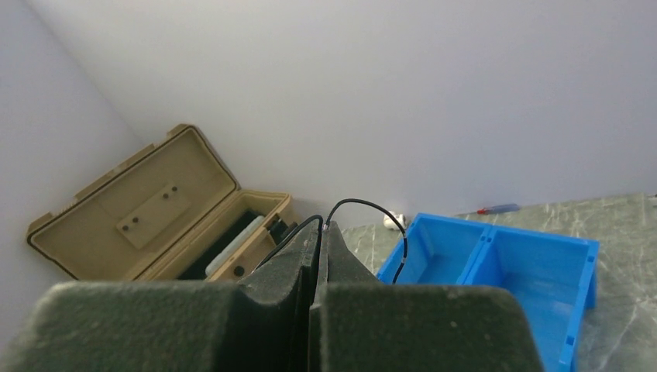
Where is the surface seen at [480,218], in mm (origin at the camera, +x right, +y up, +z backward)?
(338, -78, -776)

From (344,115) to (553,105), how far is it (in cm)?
40.3

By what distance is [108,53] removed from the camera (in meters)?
0.838

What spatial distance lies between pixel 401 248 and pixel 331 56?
40.4cm

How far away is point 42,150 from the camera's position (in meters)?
0.752

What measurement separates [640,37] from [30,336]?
734 millimetres

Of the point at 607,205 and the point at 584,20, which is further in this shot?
the point at 607,205

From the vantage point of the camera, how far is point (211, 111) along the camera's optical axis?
85.9 centimetres

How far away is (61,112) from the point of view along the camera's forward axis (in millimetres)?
796

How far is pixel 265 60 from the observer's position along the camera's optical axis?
0.721 meters

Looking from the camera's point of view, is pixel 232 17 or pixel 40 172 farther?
pixel 40 172

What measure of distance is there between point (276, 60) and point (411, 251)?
0.486m

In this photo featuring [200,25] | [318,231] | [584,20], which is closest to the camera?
[318,231]

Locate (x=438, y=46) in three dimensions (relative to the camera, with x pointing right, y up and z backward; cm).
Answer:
(18.8, 24.8, -60.4)

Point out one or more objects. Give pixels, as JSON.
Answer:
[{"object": "black cable", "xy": [377, 207]}]

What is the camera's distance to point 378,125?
29.05 inches

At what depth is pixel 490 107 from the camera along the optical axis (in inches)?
25.32

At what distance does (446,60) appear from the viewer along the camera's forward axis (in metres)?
0.614
